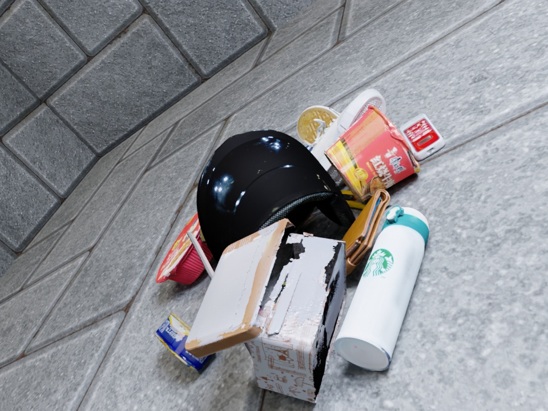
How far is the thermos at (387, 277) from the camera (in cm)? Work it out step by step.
Opposite edges: (418, 210), (356, 365)
Physical size parallel to the image plane ≈ 21.2 cm
Apparent size = sqrt((418 - 356)^2 + (365 - 210)^2) = 167 px
Focal length ≈ 520 px
Distance from the camera = focal length * physical size / apparent size = 520 * 21.2 / 167 = 66.0 cm
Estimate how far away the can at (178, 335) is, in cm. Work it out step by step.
Opposite edges: (162, 323), (207, 365)
Physical size parallel to the image plane ≈ 10.5 cm
Apparent size = sqrt((207 - 162)^2 + (365 - 323)^2) = 62 px
Distance from the camera = focal length * physical size / apparent size = 520 * 10.5 / 62 = 88.1 cm
